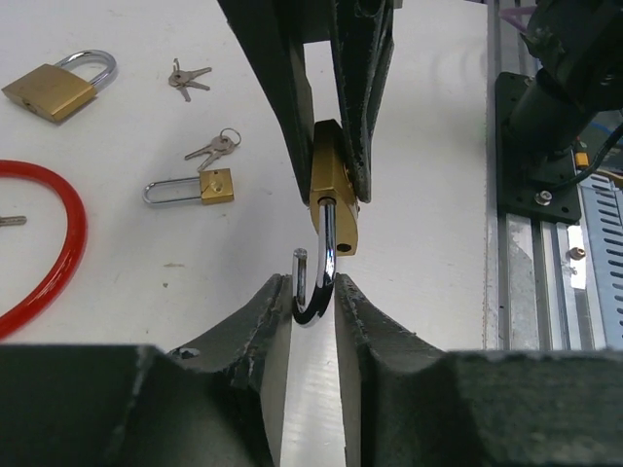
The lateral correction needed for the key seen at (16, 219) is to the left.
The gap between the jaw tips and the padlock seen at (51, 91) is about 14.0 in.
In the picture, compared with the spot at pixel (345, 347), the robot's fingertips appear higher.
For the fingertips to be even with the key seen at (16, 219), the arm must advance 4.5 in.
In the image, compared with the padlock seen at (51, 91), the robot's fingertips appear lower.
